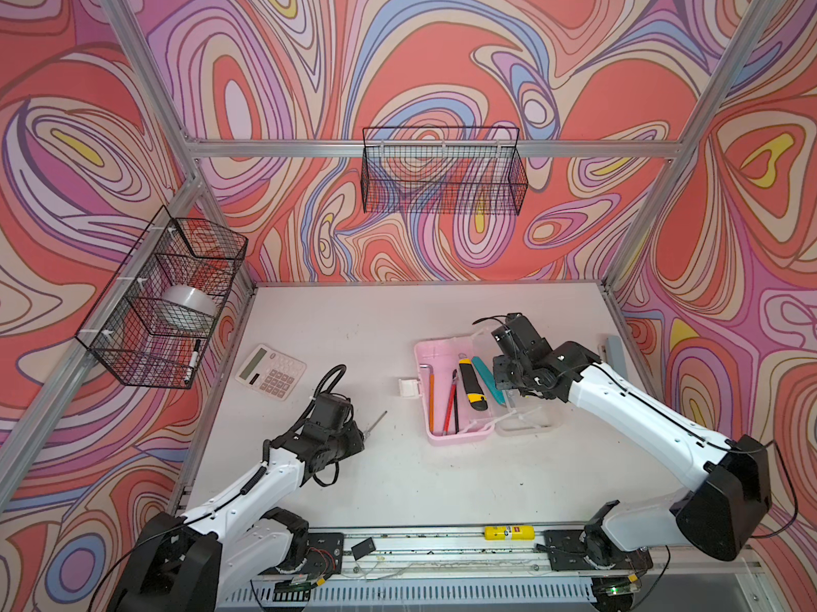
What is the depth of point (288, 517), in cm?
67.2
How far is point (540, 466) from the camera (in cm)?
88.0
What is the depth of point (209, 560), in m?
0.40
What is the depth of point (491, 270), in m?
1.24
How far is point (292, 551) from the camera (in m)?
0.65
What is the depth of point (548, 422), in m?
0.93
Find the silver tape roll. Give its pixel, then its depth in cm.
(181, 299), 74.9 cm
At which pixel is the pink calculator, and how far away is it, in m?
(268, 370), 0.999 m
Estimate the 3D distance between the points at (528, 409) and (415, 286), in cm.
59.4
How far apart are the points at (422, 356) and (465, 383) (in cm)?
18.6
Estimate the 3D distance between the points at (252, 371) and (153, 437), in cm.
25.2
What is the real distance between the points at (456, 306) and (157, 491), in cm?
94.3
